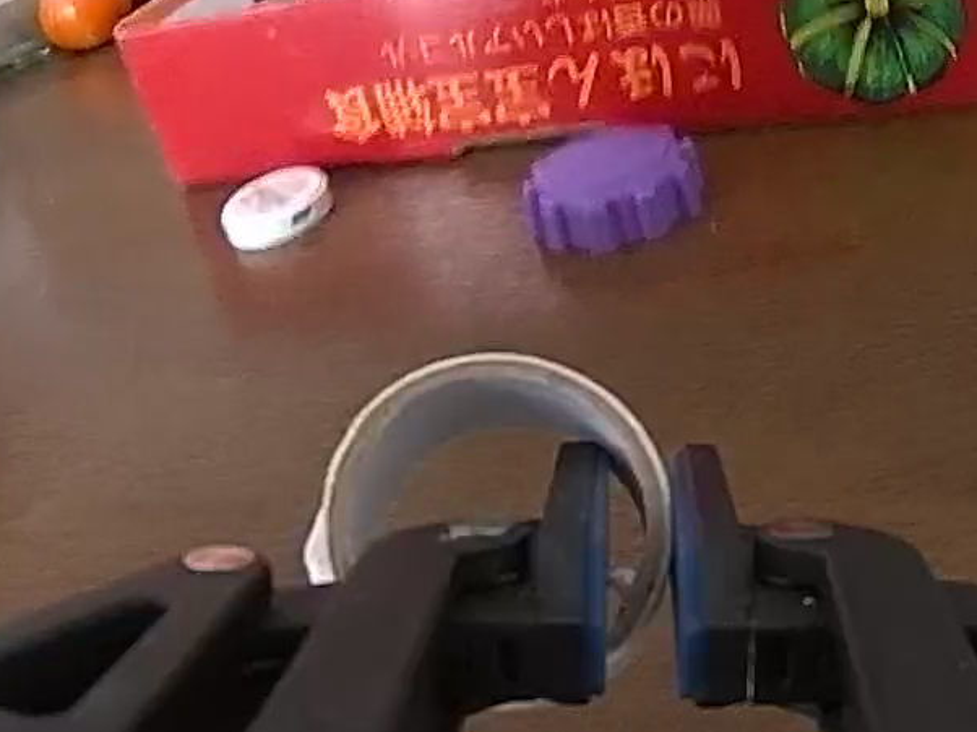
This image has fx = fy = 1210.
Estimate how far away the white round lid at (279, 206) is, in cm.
43.4
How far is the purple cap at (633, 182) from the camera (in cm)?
35.4
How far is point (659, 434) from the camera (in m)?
0.270
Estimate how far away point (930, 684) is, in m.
0.071
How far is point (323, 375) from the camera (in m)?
0.322
